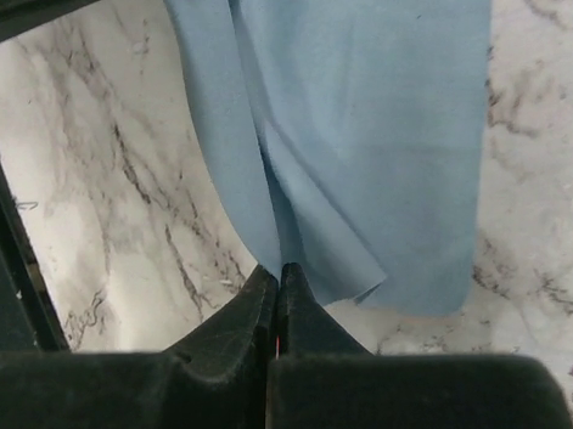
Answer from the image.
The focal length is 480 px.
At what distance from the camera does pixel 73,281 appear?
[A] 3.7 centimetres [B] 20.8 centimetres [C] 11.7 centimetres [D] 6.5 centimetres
B

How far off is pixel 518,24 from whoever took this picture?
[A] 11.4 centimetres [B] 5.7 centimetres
A

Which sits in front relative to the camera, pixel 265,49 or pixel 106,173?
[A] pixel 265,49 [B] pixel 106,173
A

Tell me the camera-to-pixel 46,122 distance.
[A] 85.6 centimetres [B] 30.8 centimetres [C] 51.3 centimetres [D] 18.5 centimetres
D

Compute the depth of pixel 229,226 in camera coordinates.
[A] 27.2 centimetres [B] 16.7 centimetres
B

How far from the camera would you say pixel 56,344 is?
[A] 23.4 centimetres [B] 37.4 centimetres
A

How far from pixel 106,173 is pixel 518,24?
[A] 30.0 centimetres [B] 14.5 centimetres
B

